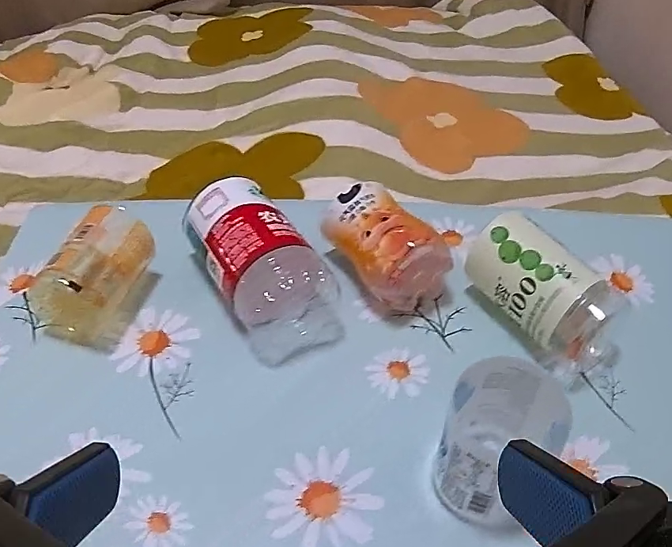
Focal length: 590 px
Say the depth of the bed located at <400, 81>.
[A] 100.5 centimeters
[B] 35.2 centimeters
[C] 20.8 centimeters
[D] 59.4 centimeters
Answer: A
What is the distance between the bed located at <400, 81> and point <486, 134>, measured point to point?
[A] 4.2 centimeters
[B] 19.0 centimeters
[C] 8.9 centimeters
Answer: B
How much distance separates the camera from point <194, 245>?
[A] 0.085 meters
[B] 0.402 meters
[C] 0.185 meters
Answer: B
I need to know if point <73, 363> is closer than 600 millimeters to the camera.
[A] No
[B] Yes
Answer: B
